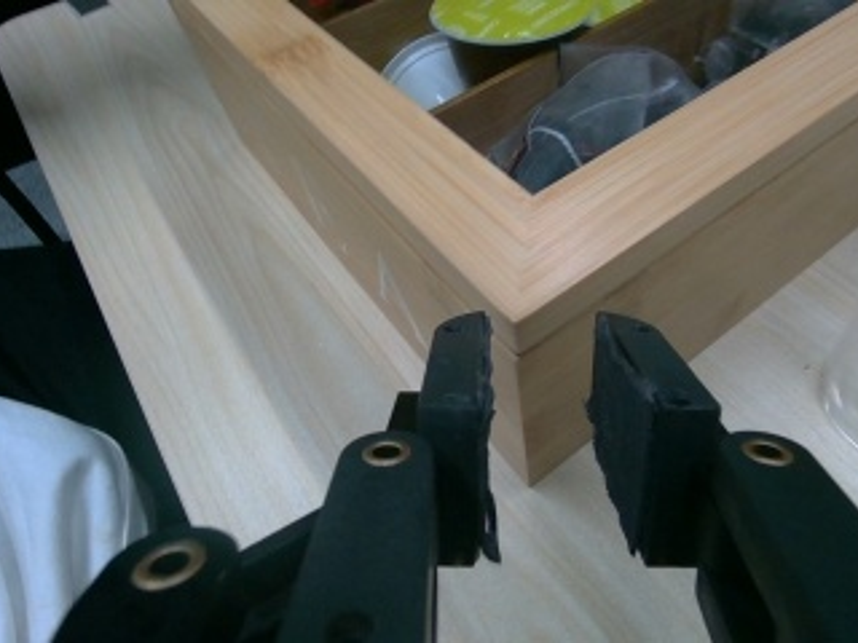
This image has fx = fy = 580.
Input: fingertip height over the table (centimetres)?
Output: 7.8
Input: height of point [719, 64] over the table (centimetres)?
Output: 4.9
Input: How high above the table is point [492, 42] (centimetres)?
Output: 8.1
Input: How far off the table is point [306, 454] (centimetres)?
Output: 0.0
